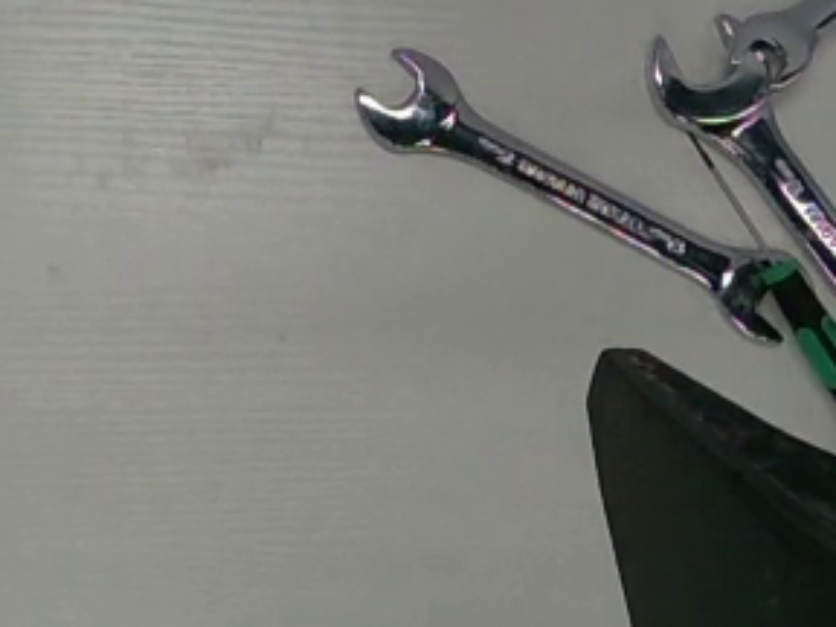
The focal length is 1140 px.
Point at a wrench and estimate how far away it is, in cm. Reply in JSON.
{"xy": [431, 120], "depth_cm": 36.1}
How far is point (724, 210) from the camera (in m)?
0.358
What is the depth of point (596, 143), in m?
0.361
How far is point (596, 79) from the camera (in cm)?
36.3
